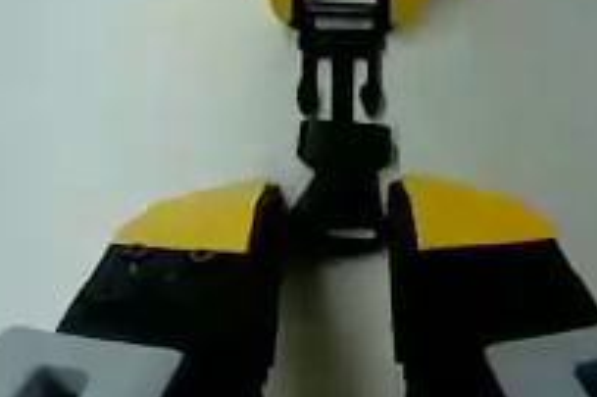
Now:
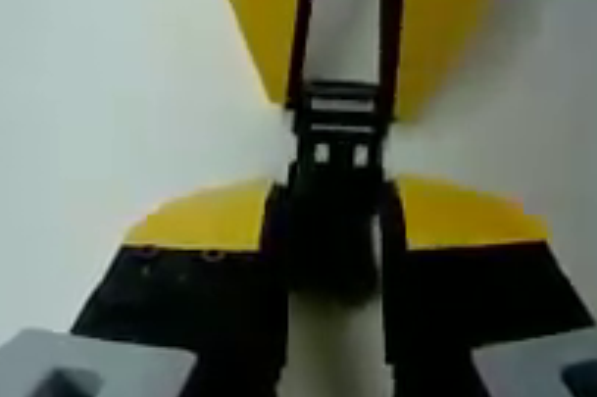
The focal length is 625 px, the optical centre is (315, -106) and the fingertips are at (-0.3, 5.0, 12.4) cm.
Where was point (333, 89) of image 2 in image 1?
[333, 9]
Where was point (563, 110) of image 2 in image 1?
[546, 44]
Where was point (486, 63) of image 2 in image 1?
out of view
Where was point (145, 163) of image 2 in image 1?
[143, 133]
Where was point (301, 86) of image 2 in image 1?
[303, 4]
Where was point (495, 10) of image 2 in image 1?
out of view
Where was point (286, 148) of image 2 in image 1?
[292, 69]
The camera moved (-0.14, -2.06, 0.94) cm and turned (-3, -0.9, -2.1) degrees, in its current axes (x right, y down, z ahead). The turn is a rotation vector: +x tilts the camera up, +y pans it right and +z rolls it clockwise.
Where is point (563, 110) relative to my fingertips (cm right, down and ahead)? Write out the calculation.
Same point in image 1: (546, 44)
Lens distortion: too large to triangulate
Depth ≈ 13.8 cm
Right of the camera ≈ 6.1 cm
Down from the camera ≈ 5.3 cm
From the fingertips = (right, down, depth) - fingertips = (6.1, 5.3, 13.8) - (-0.3, 5.0, 12.4) = (6.4, 0.3, 1.4) cm
Between the fingers? no
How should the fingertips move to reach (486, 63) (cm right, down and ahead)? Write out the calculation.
Same point in image 1: out of view, so can't triangulate
Depth ≈ 14.8 cm
Right of the camera ≈ 4.3 cm
Down from the camera ≈ 4.2 cm
From the fingertips = (right, down, depth) - fingertips = (4.3, 4.2, 14.8) - (-0.3, 5.0, 12.4) = (4.6, -0.8, 2.4) cm
Between the fingers? no
